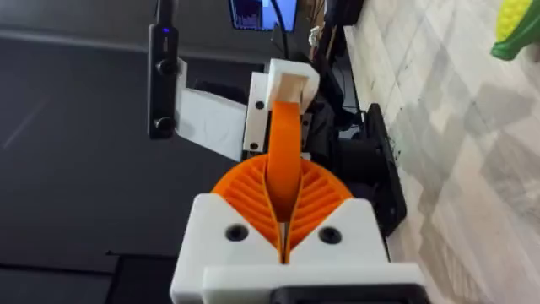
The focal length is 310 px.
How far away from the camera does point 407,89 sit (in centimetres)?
39.4

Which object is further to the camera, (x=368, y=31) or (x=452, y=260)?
(x=368, y=31)

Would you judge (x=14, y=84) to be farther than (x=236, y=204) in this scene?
Yes

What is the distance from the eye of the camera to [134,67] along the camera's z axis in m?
3.27

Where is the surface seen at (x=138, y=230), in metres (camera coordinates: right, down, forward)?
(-0.944, 0.578, 2.162)

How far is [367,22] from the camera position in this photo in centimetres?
58.8

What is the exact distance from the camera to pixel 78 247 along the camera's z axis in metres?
2.06

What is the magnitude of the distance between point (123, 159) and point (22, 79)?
148.5 cm

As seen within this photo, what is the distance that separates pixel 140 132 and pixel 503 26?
9.424 feet

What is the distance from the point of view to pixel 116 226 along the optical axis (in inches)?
85.39

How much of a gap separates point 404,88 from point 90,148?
9.068ft

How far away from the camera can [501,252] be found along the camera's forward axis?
0.22 metres

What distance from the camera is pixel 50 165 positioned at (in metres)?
2.45

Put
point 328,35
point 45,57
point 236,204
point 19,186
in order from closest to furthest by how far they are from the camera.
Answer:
point 236,204
point 328,35
point 19,186
point 45,57

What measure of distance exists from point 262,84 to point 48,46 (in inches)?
158.35

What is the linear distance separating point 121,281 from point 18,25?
3.09m

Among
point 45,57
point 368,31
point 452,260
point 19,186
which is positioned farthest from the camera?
point 45,57

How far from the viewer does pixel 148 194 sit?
2.35 meters

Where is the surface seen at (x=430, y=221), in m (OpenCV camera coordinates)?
(0.159, 0.075, 0.312)

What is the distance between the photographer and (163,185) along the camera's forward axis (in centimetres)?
242.4

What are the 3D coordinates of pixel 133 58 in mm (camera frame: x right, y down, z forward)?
(-1520, -970, 3357)

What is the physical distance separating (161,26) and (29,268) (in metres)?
2.35

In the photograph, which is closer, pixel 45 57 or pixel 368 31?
pixel 368 31
